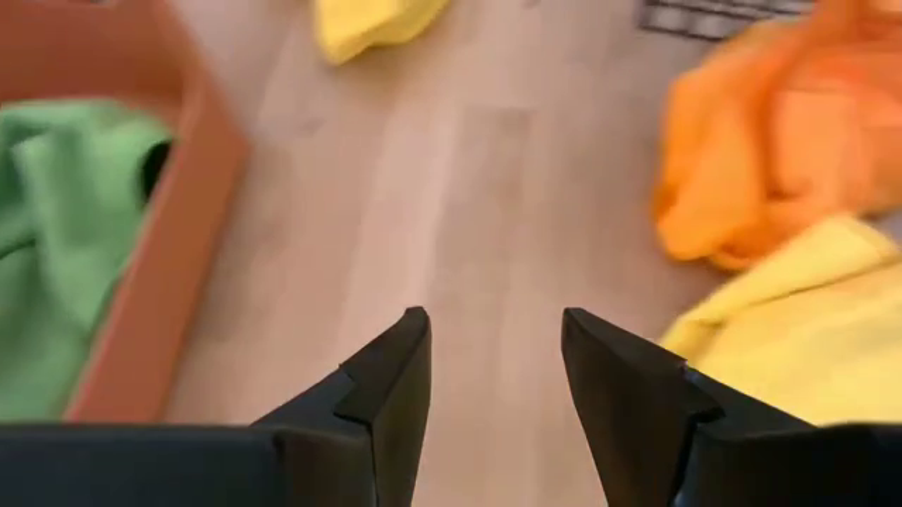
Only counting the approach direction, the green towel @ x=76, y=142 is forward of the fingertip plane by 14 centimeters.
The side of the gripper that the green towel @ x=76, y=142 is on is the left.
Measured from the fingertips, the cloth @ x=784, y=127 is 19 centimeters away.
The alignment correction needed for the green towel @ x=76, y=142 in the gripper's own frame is 20 centimeters left and 3 centimeters up.
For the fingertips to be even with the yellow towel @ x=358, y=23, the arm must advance 23 centimeters.
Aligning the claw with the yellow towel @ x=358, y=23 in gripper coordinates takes 7 centimeters left and 10 centimeters up.
